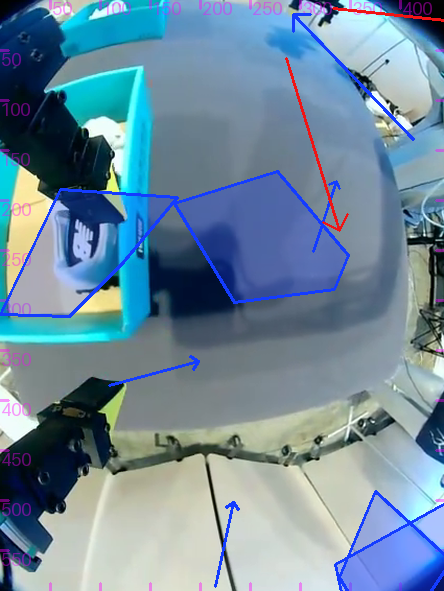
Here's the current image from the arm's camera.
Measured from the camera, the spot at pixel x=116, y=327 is 212 mm away.
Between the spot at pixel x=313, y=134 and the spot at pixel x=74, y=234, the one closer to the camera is the spot at pixel x=74, y=234.
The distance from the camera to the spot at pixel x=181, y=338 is 349 mm.
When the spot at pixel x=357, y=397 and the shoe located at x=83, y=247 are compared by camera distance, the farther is the spot at pixel x=357, y=397.
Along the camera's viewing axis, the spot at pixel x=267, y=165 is 352 mm out.
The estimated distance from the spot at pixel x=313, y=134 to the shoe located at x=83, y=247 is 507 mm.
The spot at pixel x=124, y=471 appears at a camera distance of 1012 mm.
